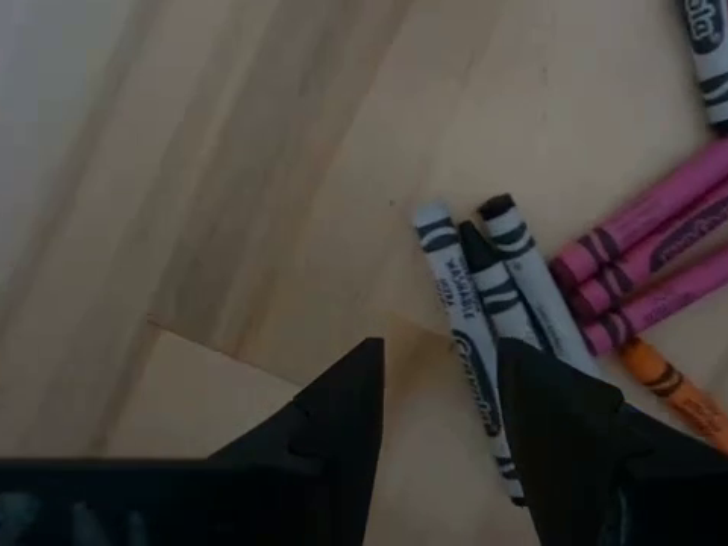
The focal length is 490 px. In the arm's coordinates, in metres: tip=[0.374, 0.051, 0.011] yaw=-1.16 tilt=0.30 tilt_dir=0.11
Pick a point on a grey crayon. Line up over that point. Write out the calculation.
Grey crayon: pixel (475, 352)
Going straight down, the gripper lands at: (443, 353)
Offset right in the picture ≈ 0.007 m
Offset up in the picture ≈ 0.001 m
Picture right, in the arm's axes = (cos(yaw), sin(yaw)) = (cos(-1.16), sin(-1.16)) = (0.399, -0.917)
Picture up, in the arm's axes = (-sin(yaw), cos(yaw)) = (0.917, 0.399)
Move = offset right × picture right + offset up × picture up = 0.007 × (0.399, -0.917) + 0.001 × (0.917, 0.399) = (0.004, -0.006) m
Target = tip + move = (0.374, 0.051) + (0.004, -0.006) = (0.378, 0.045) m
Length of the move = √(0.004² + (-0.006)²) = 0.007 m
Lined up to begin with (within 0.02 m)? 0.007 < 0.02, so yes
